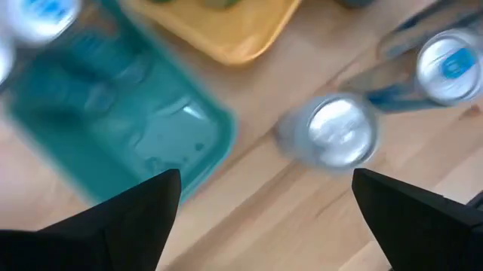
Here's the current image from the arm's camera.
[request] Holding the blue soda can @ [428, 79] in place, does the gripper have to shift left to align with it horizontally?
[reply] no
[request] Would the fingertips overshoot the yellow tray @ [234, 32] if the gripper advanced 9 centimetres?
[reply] no
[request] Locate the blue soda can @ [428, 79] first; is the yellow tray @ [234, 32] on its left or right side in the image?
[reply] left
